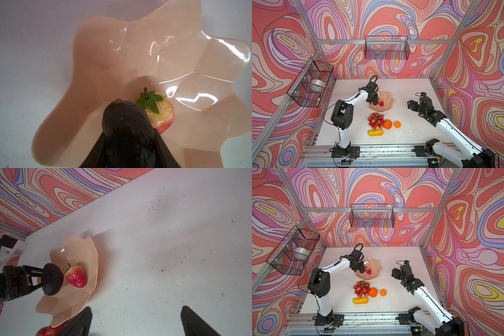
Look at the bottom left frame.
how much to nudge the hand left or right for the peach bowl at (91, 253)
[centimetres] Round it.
Left 14cm
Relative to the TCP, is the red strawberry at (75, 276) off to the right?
No
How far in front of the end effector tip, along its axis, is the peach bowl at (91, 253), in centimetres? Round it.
Around 24cm
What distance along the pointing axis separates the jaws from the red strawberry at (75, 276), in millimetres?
Around 187mm
